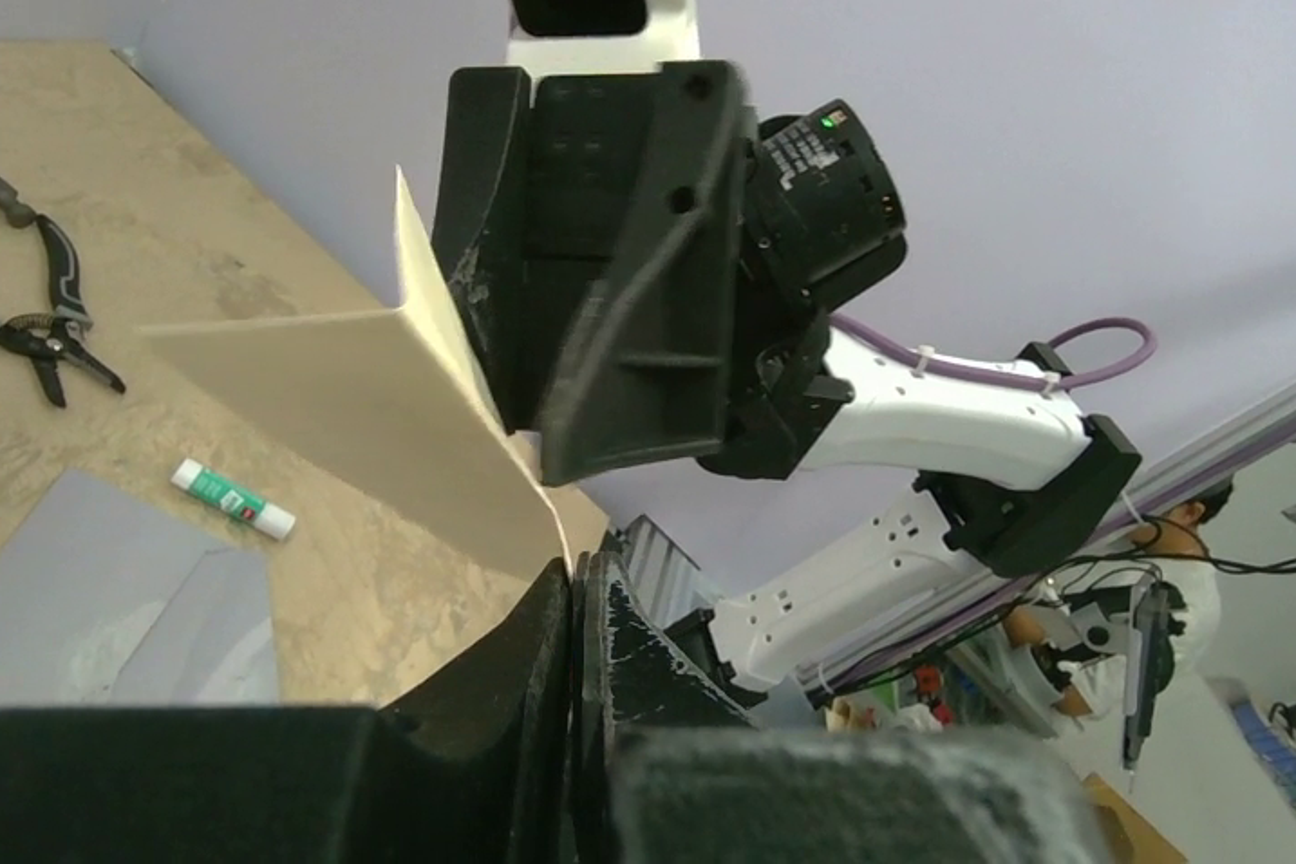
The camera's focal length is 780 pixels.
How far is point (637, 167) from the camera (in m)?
0.214
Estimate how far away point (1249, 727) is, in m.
2.550
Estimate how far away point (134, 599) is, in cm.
45.6
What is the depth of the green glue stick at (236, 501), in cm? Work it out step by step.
Real size: about 8.1 cm
Edge pixels: (178, 469), (288, 530)
Size in the image = sqrt((288 - 178)^2 + (530 - 469)^2) = 126 px
Distance from the camera = focal length * real size / size in the image = 780 * 8.1 / 126 = 50.1 cm
